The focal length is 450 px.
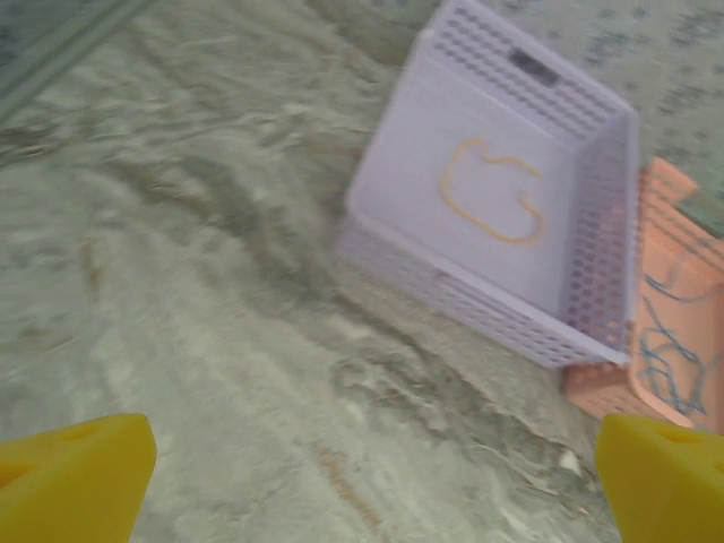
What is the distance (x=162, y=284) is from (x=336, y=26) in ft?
1.179

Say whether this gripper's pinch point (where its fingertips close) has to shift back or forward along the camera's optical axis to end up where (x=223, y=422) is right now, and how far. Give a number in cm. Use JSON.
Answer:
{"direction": "forward", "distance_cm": 20.2}

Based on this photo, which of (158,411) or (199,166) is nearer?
(158,411)

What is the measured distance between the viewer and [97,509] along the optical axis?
0.254 ft

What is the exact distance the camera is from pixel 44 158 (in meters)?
0.321

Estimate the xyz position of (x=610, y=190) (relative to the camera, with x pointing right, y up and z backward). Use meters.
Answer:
(0.261, 0.088, -0.475)

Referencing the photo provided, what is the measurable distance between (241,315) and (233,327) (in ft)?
0.036

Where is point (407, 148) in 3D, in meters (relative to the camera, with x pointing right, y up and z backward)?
(0.041, 0.127, -0.457)

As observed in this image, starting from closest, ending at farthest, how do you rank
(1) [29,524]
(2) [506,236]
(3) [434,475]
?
(1) [29,524], (3) [434,475], (2) [506,236]

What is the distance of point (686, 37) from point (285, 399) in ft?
1.820

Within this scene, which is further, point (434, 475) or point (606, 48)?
point (606, 48)

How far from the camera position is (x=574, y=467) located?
38.1 cm

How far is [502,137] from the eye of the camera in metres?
0.521

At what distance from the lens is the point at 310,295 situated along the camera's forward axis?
0.355 meters

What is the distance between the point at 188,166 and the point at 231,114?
0.071m

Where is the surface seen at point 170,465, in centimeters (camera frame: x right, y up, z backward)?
(-12.3, -12.0, -27.4)

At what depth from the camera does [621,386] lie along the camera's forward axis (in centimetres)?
34.4

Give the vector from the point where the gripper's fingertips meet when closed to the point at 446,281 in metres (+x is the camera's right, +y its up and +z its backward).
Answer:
(0.056, 0.029, -0.230)

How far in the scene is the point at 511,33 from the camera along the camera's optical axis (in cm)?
48.0

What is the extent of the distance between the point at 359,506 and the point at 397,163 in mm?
305

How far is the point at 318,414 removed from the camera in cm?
32.0

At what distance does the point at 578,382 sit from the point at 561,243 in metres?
0.161

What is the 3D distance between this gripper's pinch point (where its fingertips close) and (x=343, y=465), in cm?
24.2

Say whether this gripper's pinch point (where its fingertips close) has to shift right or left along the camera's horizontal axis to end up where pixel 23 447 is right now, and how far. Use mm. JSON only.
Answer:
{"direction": "left", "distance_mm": 60}

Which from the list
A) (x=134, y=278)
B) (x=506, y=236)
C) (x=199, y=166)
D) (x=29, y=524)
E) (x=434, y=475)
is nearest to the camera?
(x=29, y=524)

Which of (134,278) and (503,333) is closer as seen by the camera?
(134,278)

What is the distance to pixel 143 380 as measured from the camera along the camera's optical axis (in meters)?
0.287
